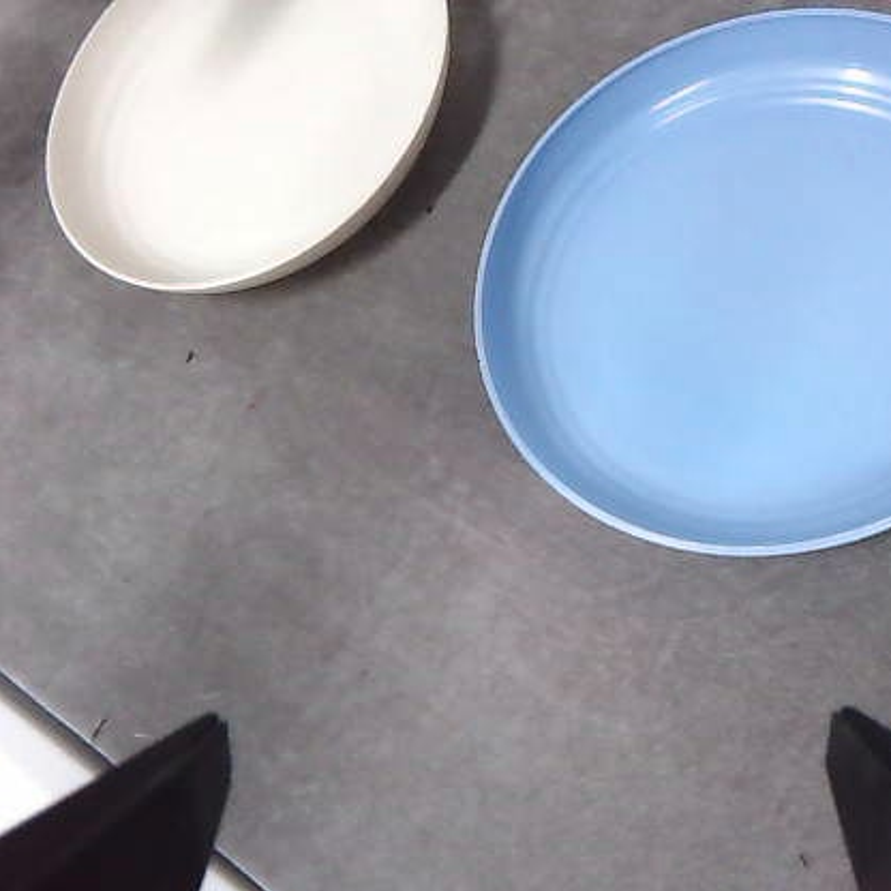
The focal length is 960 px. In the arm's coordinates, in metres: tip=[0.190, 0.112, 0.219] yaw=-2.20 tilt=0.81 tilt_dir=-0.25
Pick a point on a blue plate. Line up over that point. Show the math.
Blue plate: pixel (791, 266)
Where the gripper would land: (753, 828)
Offset right in the picture ≈ 0.028 m
Offset up in the picture ≈ 0.186 m
Picture right, in the arm's axes = (cos(yaw), sin(yaw)) = (cos(-2.20), sin(-2.20)) = (-0.589, -0.808)
Picture up, in the arm's axes = (-sin(yaw), cos(yaw)) = (0.808, -0.589)
Move = offset right × picture right + offset up × picture up = 0.028 × (-0.589, -0.808) + 0.186 × (0.808, -0.589) = (0.134, -0.132) m
Goal = tip + move = (0.190, 0.112) + (0.134, -0.132) = (0.324, -0.020) m
Distance to move = √(0.134² + (-0.132)²) = 0.188 m
Already lined up (within 0.02 m)? 0.188 ≥ 0.02, so no
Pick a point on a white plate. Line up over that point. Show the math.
White plate: pixel (234, 133)
Where the gripper would land: (753, 828)
Offset right in the picture ≈ -0.206 m
Offset up in the picture ≈ 0.298 m
Picture right, in the arm's axes = (cos(yaw), sin(yaw)) = (cos(-2.20), sin(-2.20)) = (-0.589, -0.808)
Picture up, in the arm's axes = (-sin(yaw), cos(yaw)) = (0.808, -0.589)
Move = offset right × picture right + offset up × picture up = -0.206 × (-0.589, -0.808) + 0.298 × (0.808, -0.589) = (0.362, -0.009) m
Goal = tip + move = (0.190, 0.112) + (0.362, -0.009) = (0.552, 0.103) m
Distance to move = √(0.362² + (-0.009)²) = 0.362 m
Already lined up (within 0.02 m)? 0.362 ≥ 0.02, so no
